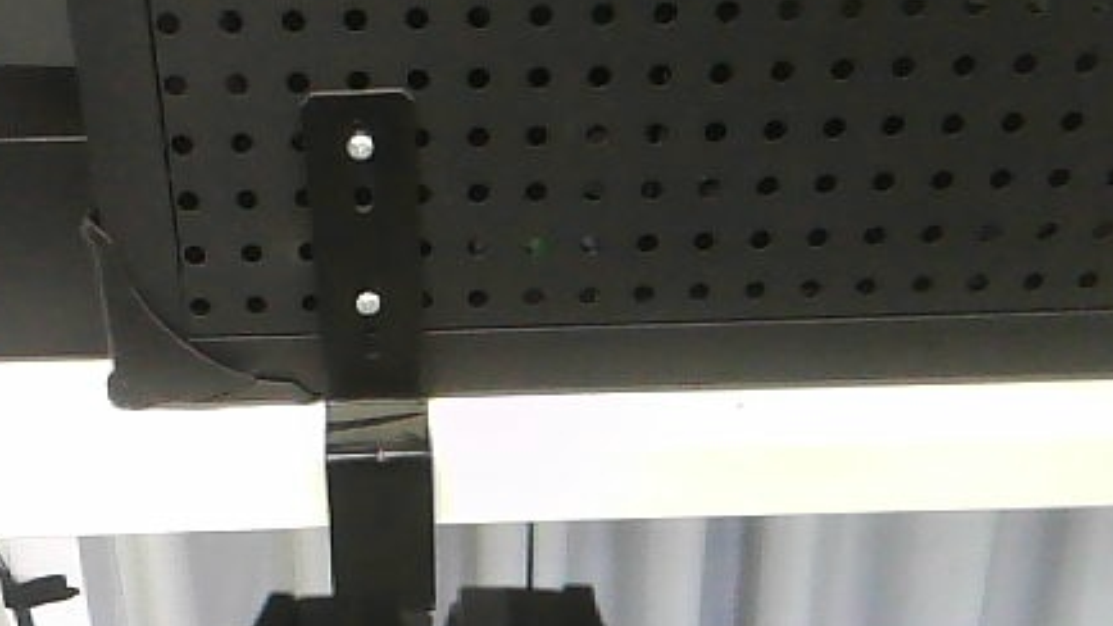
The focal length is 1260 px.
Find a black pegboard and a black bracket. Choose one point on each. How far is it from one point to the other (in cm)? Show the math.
Black pegboard: pixel (744, 57), depth ≈ 33.0 cm
Black bracket: pixel (357, 134), depth ≈ 33.4 cm
Gap across the image ≈ 10.3 cm
Depth gap = 33.4 - 33.0 = 0.4 cm
Distance = sqrt(gap across the image^2 + depth gap^2) = sqrt(10.3^2 + 0.4^2) = 10.3 cm
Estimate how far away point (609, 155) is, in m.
0.34
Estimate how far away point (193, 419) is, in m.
0.38
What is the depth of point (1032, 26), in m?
0.33
